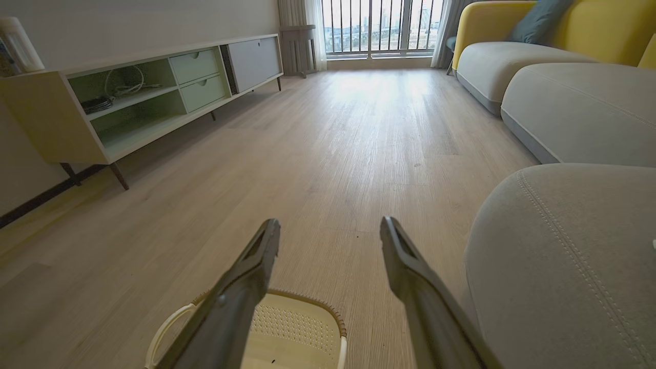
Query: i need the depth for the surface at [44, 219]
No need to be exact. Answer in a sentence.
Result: Its depth is about 102 cm.
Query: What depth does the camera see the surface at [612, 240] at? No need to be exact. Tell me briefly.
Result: 26 cm or so.
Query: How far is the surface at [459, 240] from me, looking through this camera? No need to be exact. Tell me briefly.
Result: About 76 cm from the camera.
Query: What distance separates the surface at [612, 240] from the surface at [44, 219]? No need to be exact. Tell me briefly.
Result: Estimated: 169 cm.
